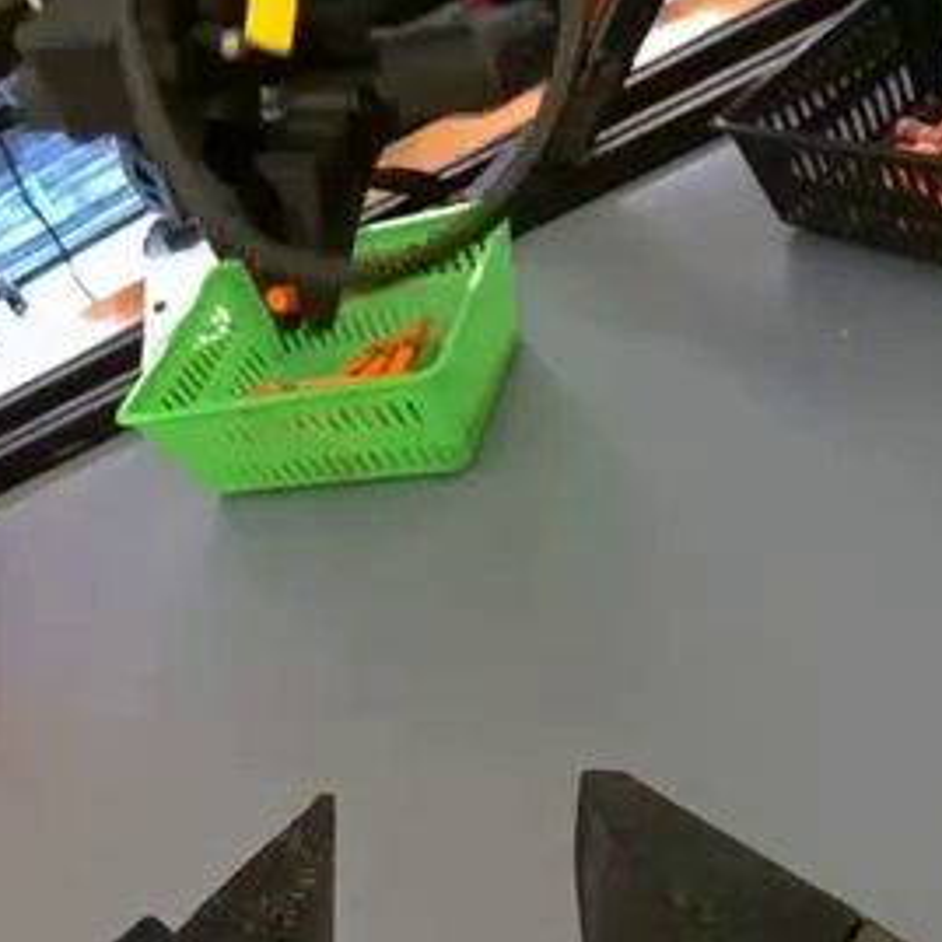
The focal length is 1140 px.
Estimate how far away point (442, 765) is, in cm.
35.1
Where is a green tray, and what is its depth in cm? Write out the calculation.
Location: (379, 428)
Edges: (131, 395), (513, 344)
Size in the image = √((513 - 131)² + (395 - 344)²) = 385 px
Physical size ≈ 16.0 cm
Depth = focal length · physical size / size in the image = 1140 · 16.0 / 385 = 47.4 cm
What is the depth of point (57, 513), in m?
0.559
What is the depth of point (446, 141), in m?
0.630
